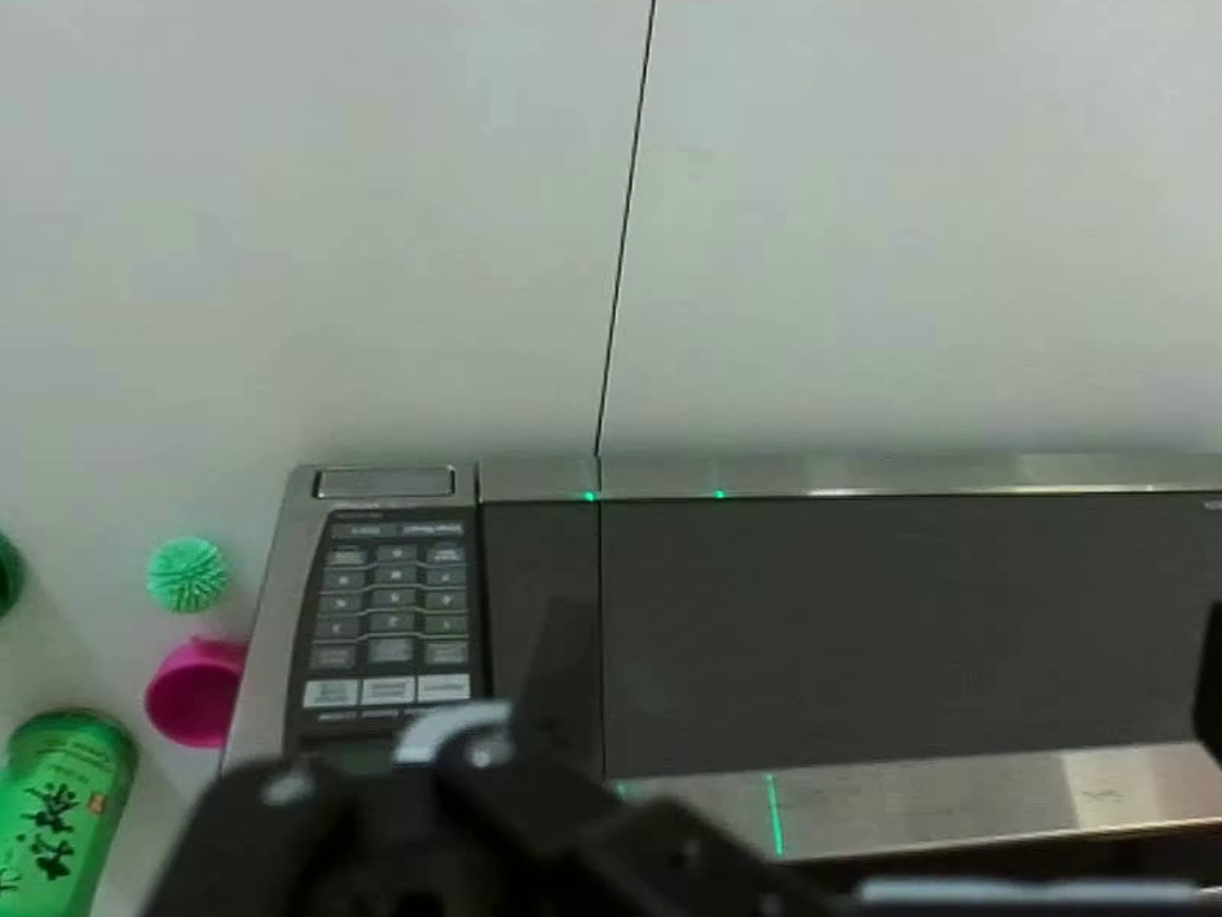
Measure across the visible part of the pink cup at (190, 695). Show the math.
Actual size ≈ 5.8 cm
Endpoints: (180, 742), (203, 640)
Size in pixels = sqrt((203 - 180)^2 + (742 - 640)^2) = 105 px
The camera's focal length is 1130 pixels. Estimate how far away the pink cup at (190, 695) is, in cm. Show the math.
Distance from the camera = focal length * actual size / size in pixels = 1130 * 5.8 / 105 = 62.4 cm
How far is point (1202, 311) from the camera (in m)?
0.640
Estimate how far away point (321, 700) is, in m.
0.407
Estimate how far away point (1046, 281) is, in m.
0.612
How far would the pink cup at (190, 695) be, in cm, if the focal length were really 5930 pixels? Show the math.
Distance from the camera = focal length * actual size / size in pixels = 5930 * 5.8 / 105 = 327.6 cm
